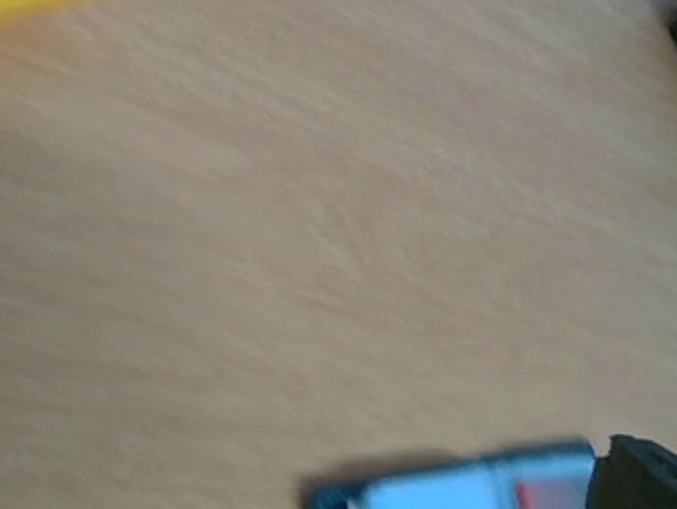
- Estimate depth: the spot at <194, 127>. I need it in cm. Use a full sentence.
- The distance between the lens and the spot at <194, 127> is 26 cm.
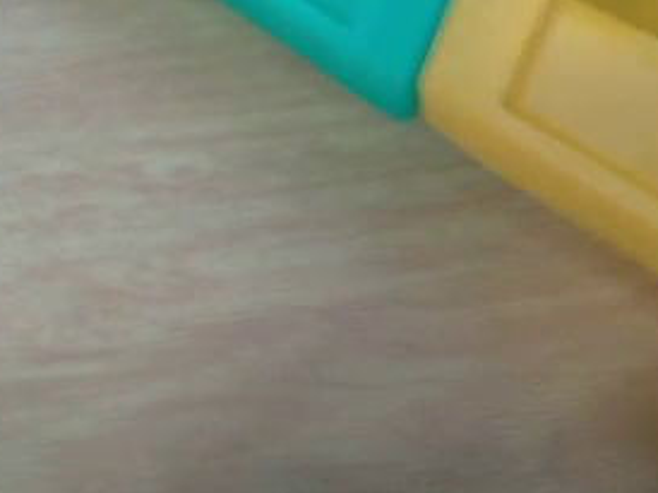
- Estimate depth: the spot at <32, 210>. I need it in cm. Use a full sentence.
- The distance between the lens and the spot at <32, 210> is 19 cm.
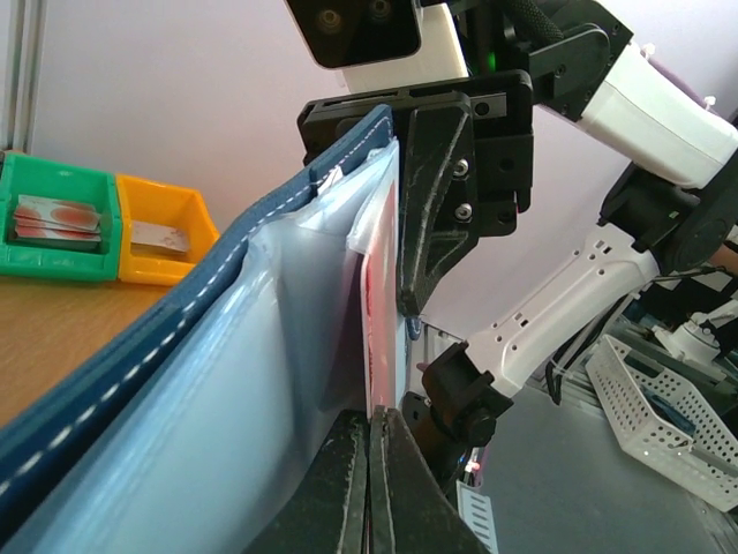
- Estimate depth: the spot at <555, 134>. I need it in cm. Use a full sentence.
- The distance between the lens and the spot at <555, 134> is 67 cm.
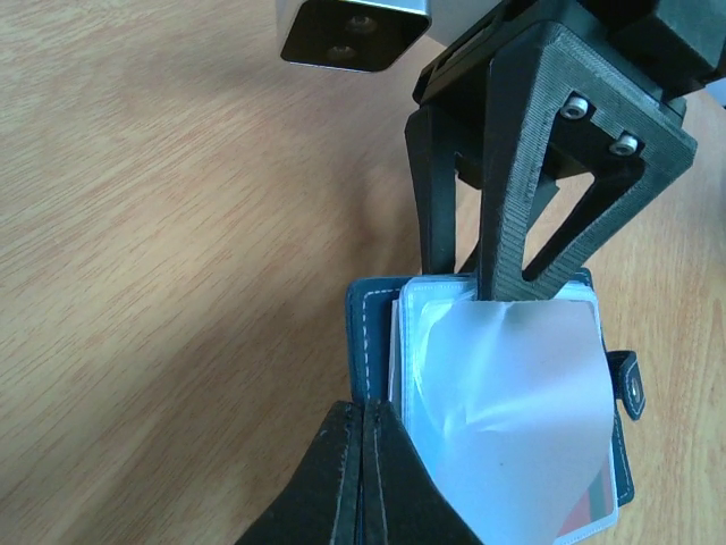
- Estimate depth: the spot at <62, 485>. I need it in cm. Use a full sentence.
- The distance between the lens and the spot at <62, 485> is 11 cm.
